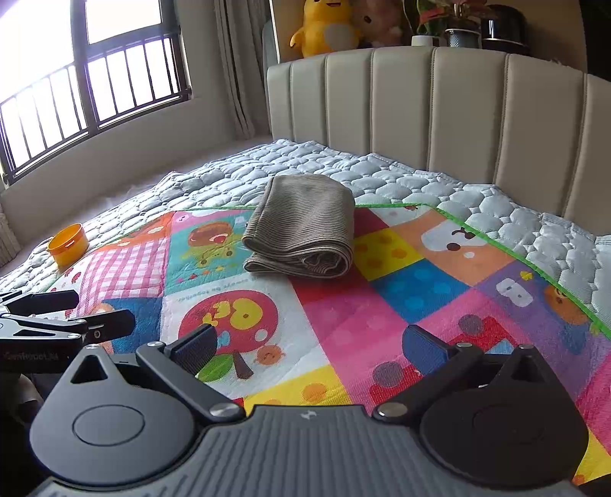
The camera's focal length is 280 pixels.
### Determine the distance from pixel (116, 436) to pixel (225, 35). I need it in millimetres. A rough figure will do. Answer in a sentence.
distance from pixel (116, 436) to pixel (225, 35) is roughly 2008mm

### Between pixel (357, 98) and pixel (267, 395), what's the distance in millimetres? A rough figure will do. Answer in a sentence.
In the real scene, pixel (357, 98) and pixel (267, 395) are separated by 789mm, point to point.

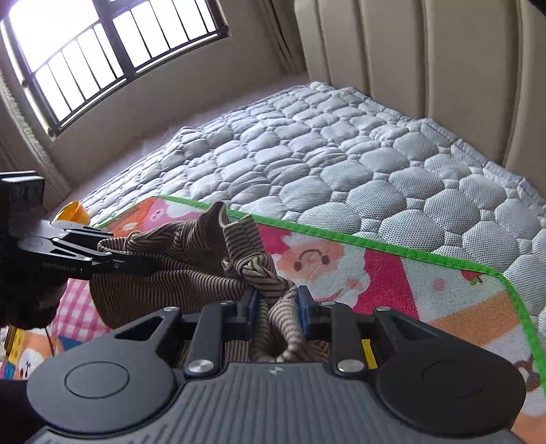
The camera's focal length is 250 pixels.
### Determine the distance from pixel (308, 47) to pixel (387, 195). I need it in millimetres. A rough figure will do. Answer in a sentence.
distance from pixel (308, 47) to pixel (387, 195) is roughly 662mm

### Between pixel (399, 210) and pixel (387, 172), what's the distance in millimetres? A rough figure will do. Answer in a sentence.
In the real scene, pixel (399, 210) and pixel (387, 172) are separated by 77mm, point to point.

